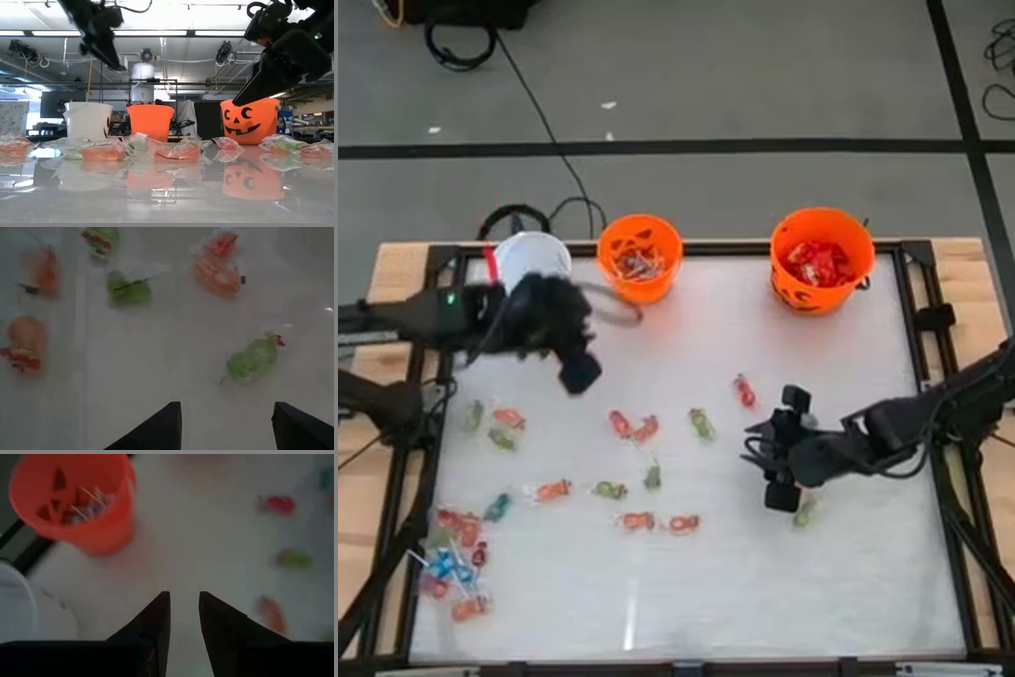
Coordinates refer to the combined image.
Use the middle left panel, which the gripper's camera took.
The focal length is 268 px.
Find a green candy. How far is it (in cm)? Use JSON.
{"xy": [252, 359], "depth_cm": 21.3}
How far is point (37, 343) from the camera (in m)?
0.190
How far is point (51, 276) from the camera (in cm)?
22.8
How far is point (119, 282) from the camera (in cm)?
22.5
